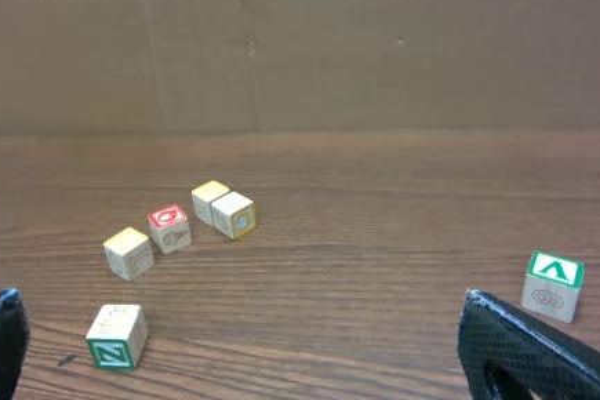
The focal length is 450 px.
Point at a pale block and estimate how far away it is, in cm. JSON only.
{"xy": [168, 221], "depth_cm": 41.7}
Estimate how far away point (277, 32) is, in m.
0.594
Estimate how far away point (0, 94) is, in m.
0.767
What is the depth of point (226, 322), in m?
0.338
